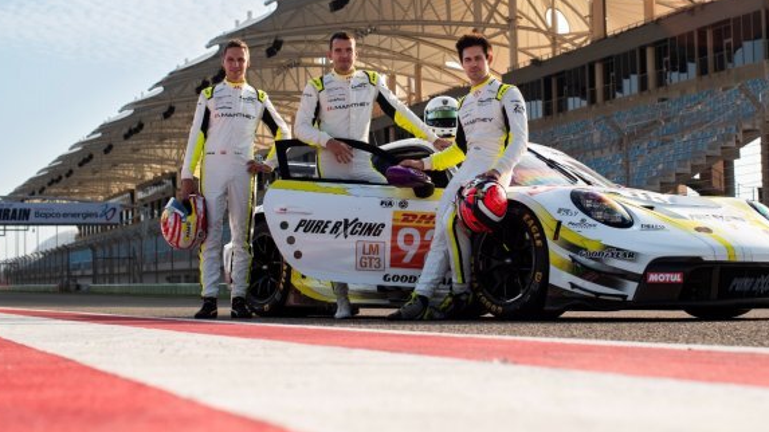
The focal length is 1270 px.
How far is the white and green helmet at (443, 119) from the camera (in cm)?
968.4
